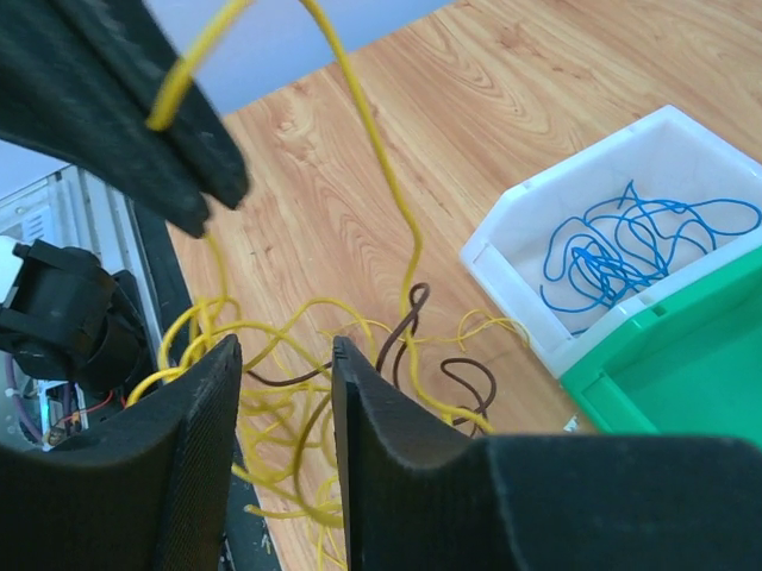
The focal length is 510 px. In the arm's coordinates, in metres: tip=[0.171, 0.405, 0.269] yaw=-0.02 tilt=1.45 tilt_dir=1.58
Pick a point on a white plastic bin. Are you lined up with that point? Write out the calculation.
White plastic bin: pixel (682, 165)
Spot straight below the gripper: (287, 349)
Error right in the picture ≈ 0.243 m
Error up in the picture ≈ 0.210 m
Picture right, in the arm's axes = (cos(yaw), sin(yaw)) = (cos(-0.02), sin(-0.02)) = (1.000, -0.020)
Picture up, in the arm's axes = (-sin(yaw), cos(yaw)) = (0.020, 1.000)
Move = error right · picture right + error up · picture up = 0.243 · (1.000, -0.020) + 0.210 · (0.020, 1.000) = (0.247, 0.205) m
Goal = tip + move = (0.171, 0.405) + (0.247, 0.205) = (0.418, 0.610) m
Length of the move = √(0.247² + 0.205²) = 0.321 m
Lined up (within 0.02 m)? 0.321 ≥ 0.02, so no
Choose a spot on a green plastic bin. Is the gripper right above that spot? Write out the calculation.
Green plastic bin: pixel (704, 369)
Spot straight below the gripper: (287, 349)
Error right in the picture ≈ 0.227 m
Error up in the picture ≈ 0.075 m, ignoring height (the point only appears below the landing spot because of the viewpoint)
Picture right, in the arm's axes = (cos(yaw), sin(yaw)) = (cos(-0.02), sin(-0.02)) = (1.000, -0.020)
Picture up, in the arm's axes = (-sin(yaw), cos(yaw)) = (0.020, 1.000)
Move = error right · picture right + error up · picture up = 0.227 · (1.000, -0.020) + 0.075 · (0.020, 1.000) = (0.229, 0.070) m
Goal = tip + move = (0.171, 0.405) + (0.229, 0.070) = (0.400, 0.475) m
Length of the move = √(0.229² + 0.070²) = 0.239 m
Lined up (within 0.02 m)? 0.239 ≥ 0.02, so no
